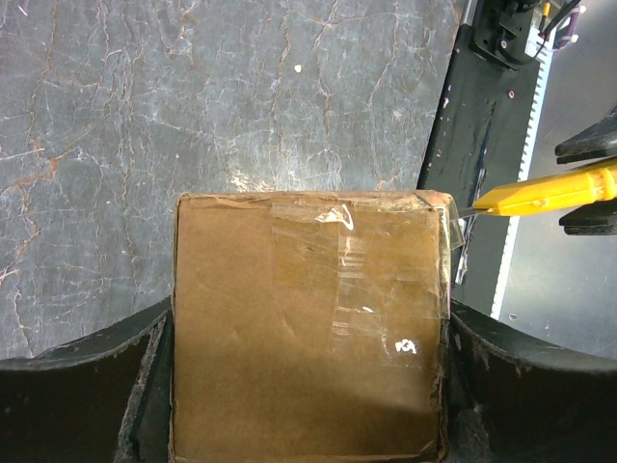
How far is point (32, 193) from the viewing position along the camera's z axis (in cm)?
26.9

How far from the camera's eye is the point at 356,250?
0.095 m

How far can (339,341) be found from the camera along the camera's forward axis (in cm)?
9.4

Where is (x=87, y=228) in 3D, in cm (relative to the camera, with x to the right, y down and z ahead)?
(-16.9, -0.3, 28.0)

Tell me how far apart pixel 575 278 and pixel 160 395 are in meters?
0.494

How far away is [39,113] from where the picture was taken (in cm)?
27.4

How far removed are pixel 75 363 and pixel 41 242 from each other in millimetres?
261

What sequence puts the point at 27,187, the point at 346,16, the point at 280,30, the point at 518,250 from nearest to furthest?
the point at 27,187 → the point at 280,30 → the point at 346,16 → the point at 518,250

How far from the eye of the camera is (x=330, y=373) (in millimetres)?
93

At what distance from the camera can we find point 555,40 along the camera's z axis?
458 millimetres

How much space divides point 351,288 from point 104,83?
0.291 meters

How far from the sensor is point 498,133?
16.41 inches

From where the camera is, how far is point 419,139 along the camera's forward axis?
0.384 meters

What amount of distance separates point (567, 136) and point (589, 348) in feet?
0.837

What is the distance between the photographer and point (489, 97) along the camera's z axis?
0.416 metres

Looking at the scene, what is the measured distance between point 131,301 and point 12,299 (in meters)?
0.077

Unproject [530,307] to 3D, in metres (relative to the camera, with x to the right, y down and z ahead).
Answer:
(0.241, 0.083, 0.416)

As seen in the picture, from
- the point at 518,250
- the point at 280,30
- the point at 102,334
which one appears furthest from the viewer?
the point at 518,250

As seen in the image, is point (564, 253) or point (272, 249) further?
point (564, 253)

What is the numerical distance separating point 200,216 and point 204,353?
0.112ft

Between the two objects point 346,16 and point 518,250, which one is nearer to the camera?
point 346,16

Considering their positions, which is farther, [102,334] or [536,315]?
[536,315]

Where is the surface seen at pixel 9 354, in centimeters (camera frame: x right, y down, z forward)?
(-21.0, 8.4, 25.8)
